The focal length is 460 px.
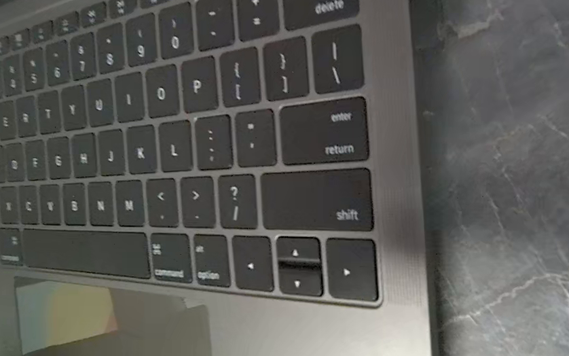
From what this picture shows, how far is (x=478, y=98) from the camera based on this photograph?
0.111 meters

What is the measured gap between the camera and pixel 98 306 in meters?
0.227

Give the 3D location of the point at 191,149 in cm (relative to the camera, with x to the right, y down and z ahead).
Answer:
(-3.0, -1.0, 17.5)

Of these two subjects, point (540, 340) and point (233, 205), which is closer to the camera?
point (540, 340)

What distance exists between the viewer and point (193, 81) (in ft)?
0.564

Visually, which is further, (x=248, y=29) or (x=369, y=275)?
(x=248, y=29)

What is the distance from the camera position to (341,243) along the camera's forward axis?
135 mm

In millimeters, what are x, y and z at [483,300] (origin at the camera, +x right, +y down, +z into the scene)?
(53, 31, 115)

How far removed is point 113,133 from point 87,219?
0.132 ft

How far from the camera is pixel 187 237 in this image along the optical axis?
18.1 centimetres

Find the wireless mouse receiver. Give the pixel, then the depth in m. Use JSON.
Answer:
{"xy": [428, 18], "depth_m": 0.118}

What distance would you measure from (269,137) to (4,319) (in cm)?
21.0

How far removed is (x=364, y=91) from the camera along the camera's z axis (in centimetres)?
12.7

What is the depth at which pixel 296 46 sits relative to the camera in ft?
0.462

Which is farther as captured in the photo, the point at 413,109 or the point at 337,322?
the point at 337,322

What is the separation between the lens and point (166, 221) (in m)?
0.188

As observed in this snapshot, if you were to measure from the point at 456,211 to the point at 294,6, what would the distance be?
7.4cm
